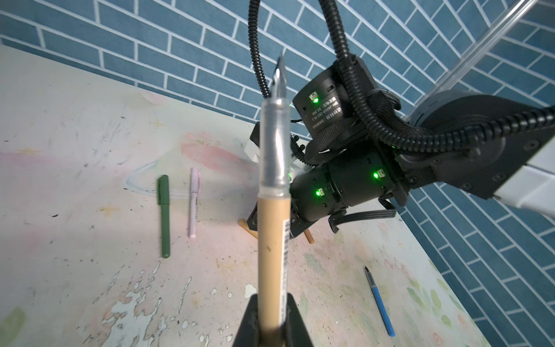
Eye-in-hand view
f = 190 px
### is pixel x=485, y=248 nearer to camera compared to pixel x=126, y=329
No.

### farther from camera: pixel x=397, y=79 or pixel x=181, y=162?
Pixel x=397, y=79.

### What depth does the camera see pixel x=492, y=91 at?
58.0 centimeters.

